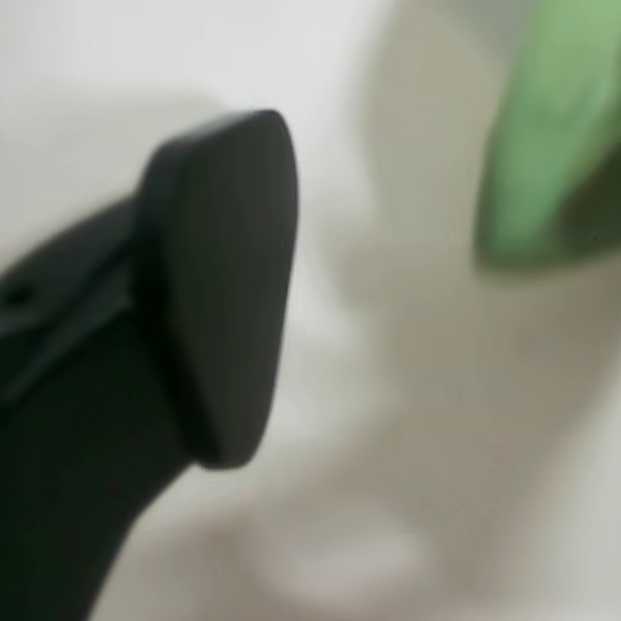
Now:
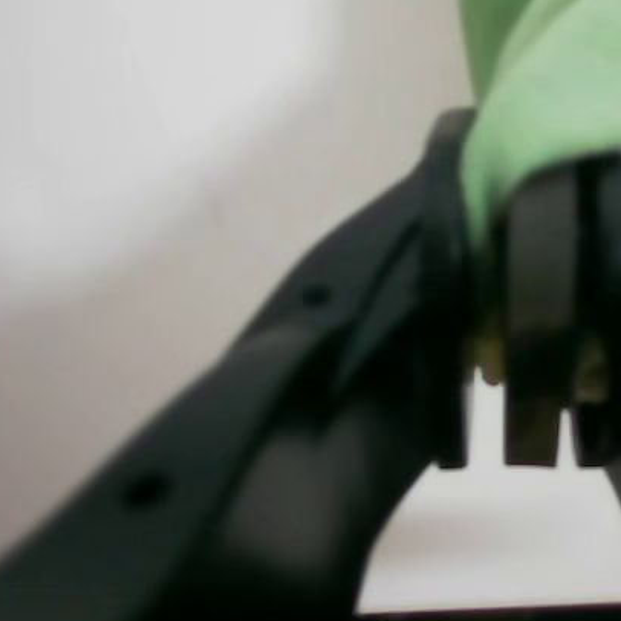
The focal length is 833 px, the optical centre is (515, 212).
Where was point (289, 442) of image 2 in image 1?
on the gripper
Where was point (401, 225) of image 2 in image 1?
on the gripper
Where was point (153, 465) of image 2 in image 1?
on the gripper
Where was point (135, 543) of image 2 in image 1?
on the gripper
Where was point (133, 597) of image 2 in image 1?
on the gripper
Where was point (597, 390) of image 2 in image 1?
on the gripper
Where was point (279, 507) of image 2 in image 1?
on the gripper
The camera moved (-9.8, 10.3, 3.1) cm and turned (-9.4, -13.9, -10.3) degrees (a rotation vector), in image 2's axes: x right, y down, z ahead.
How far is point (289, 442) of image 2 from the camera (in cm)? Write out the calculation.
In image 1: it moves with the camera, so can't triangulate
Estimated depth ≈ 7.0 cm
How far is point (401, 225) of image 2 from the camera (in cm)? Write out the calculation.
In image 1: it moves with the camera, so can't triangulate
Estimated depth ≈ 9.7 cm
